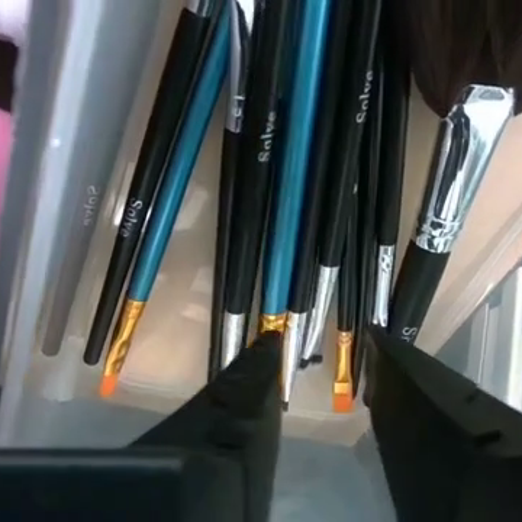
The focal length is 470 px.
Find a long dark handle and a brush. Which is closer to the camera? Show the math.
Long dark handle: pixel (424, 267), depth ≈ 13.3 cm
Brush: pixel (500, 52), depth ≈ 10.2 cm
Comparison: 10.2 < 13.3
Closer to the camera: brush
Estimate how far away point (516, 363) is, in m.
0.151
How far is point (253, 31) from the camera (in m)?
0.101
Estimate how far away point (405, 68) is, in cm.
11.0
